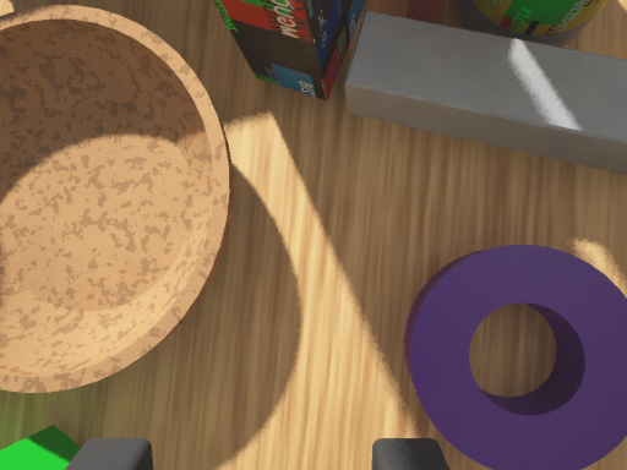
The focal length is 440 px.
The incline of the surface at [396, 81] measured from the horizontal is 0°.
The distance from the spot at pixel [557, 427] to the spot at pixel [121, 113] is 0.175 metres.
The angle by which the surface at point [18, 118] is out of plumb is 53°.
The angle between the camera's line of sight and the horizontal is 82°.
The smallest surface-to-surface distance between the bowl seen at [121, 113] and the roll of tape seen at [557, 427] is 0.061 metres.
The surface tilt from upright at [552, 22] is 0°.
